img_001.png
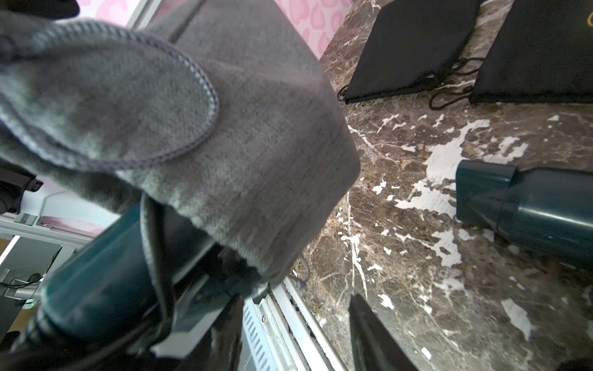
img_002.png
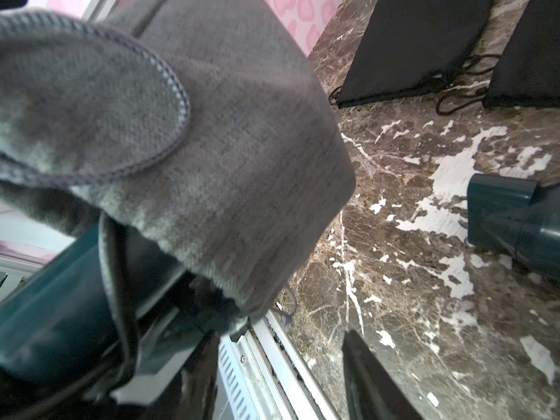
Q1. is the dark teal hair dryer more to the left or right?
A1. right

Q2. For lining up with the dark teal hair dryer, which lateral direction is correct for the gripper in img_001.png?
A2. right

